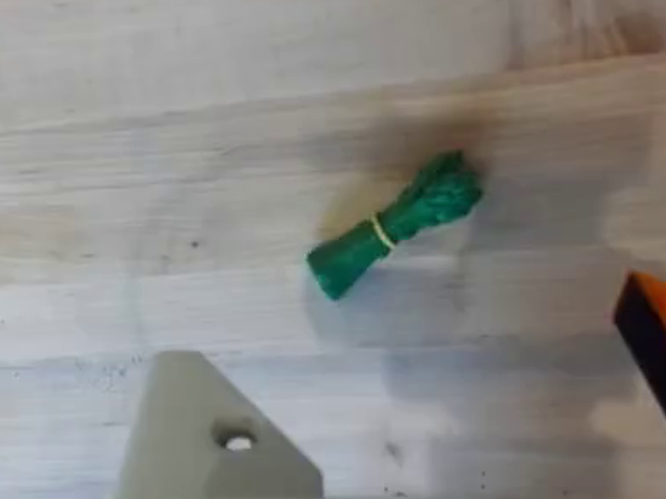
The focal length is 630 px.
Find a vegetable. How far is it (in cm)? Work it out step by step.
Location: (395, 226)
Endpoints: (318, 286), (473, 169)
Size in the image = √((473 − 318)² + (286 − 169)²) = 194 px
True size ≈ 9.9 cm
Depth = focal length × true size / size in the image = 630 × 9.9 / 194 = 32.1 cm
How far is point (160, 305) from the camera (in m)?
0.372
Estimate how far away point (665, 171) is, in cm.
31.3
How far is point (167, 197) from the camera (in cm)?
36.4
